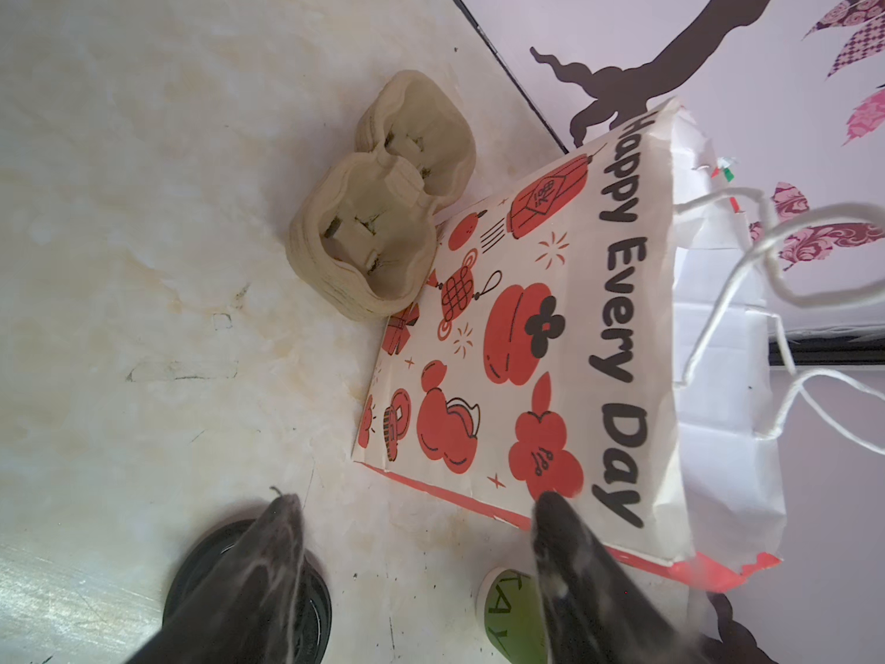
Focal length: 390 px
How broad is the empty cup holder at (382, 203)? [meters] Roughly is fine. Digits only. 0.10
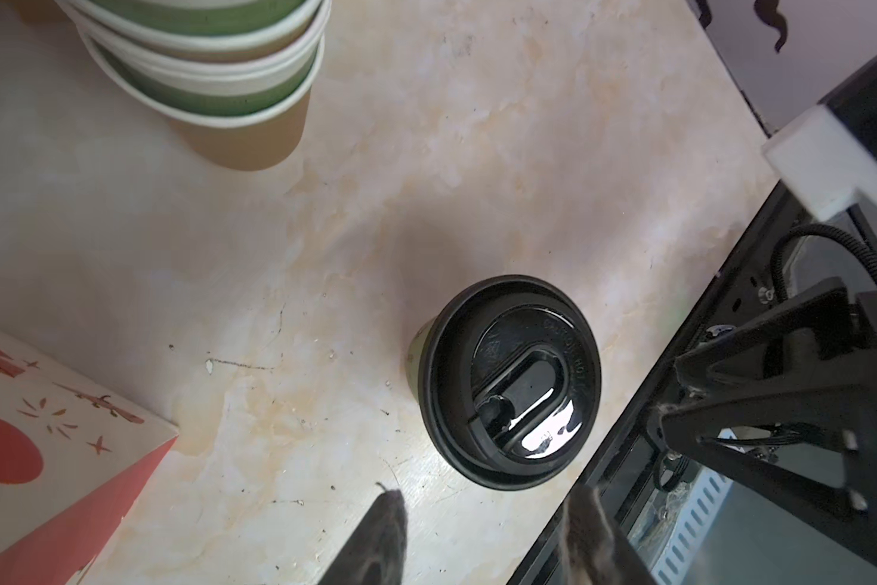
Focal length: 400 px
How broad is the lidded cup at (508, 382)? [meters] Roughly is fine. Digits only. 0.08
